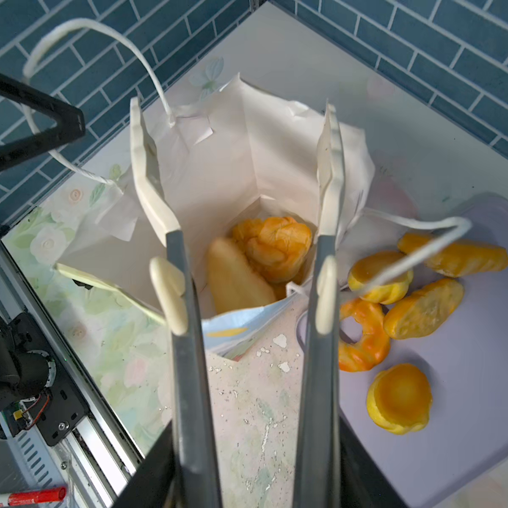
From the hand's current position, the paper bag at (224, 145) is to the left.
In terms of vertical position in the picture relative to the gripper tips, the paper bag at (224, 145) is further up.
